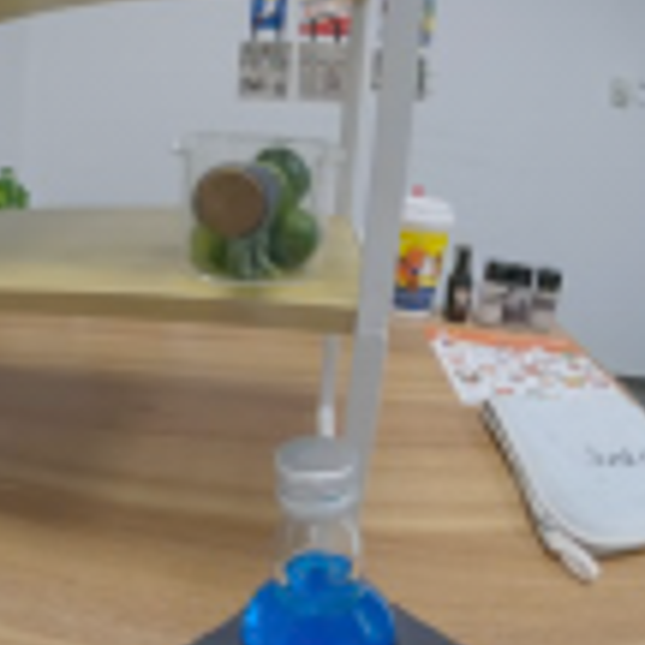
**Question:** Which is more close to camera, the surface at (319, 158) or the surface at (606, 409)?
**Answer:** The surface at (319, 158).

**Question:** Determine whether the point at (600, 474) or the surface at (486, 128) is closer to the camera.
**Answer:** The point at (600, 474).

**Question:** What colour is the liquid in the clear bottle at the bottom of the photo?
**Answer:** The liquid is bright blue.

**Question:** What depth does the camera see the wooden table at (116, 474) at? A rough figure will do.
**Answer:** Approximately 0.32 m.

**Question:** Depth reading at the two-level wooden shelf at (86, 259)? A rough figure will do.
**Answer:** Approximately 0.22 m.

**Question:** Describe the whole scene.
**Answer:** A wooden table holds a shelf unit with pale wooden boards and light metal posts, and a clear container of round green items sits on the shelf. To the right are a cup with a lid, several small dark-topped bottles or jars, a printed sheet and a zipped pouch. Some pictures hang on the plain wall behind.

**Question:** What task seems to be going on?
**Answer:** It isn't clear from this one photo, but the camera is facing a capped bottle near a shelf, so the bottle may be about to be moved or may have just been moved.

